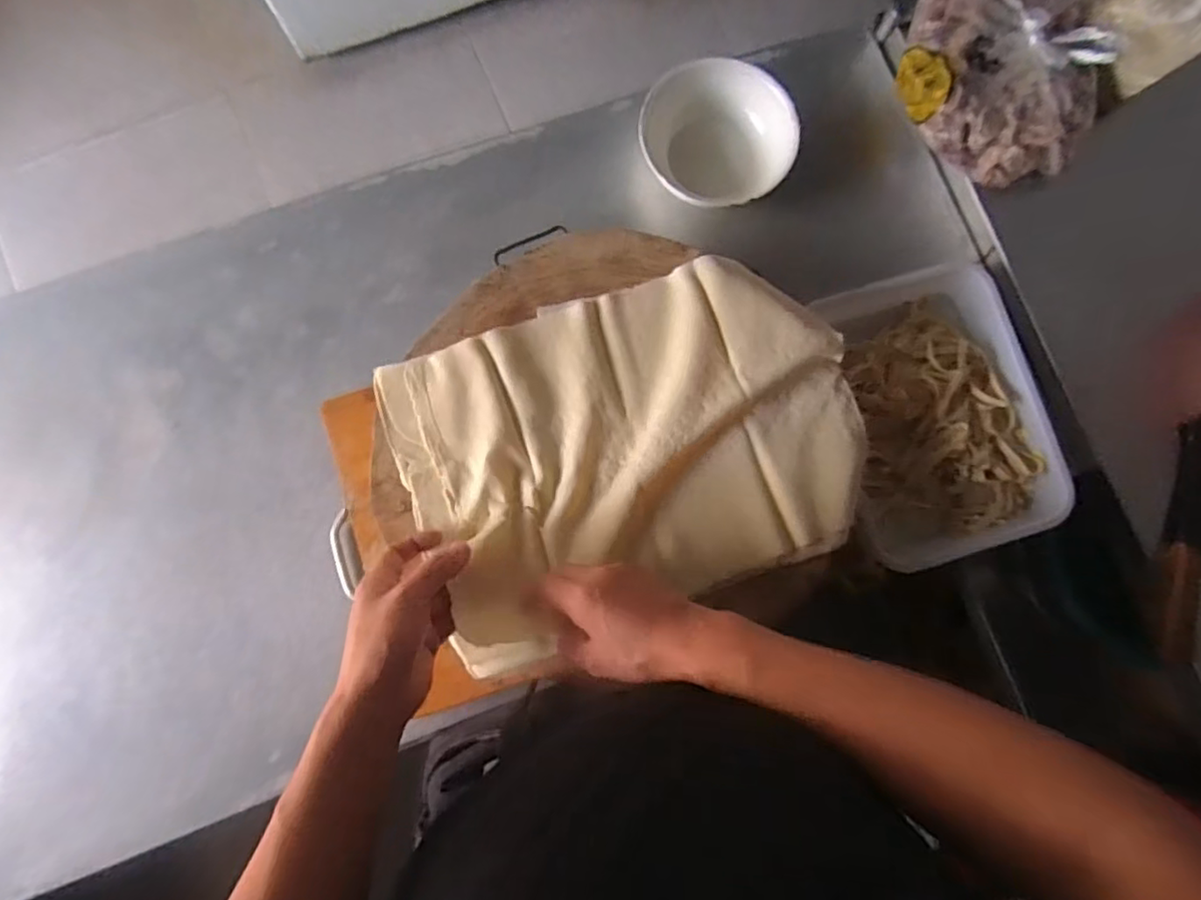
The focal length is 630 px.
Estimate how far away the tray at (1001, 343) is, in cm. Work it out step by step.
Edge pixels: (896, 275), (982, 551)
Actual span ~ 30.8 cm
Span in pixels = sqrt((982 - 896)**2 + (551 - 275)**2) = 289 px
Depth = focal length * actual span / span in pixels = 630 * 30.8 / 289 = 67.1 cm
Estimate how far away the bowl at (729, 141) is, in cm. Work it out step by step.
Edge pixels: (638, 132), (800, 132)
Actual span ~ 17.6 cm
Span in pixels = 800 - 638 = 162 px
Depth = focal length * actual span / span in pixels = 630 * 17.6 / 162 = 68.4 cm
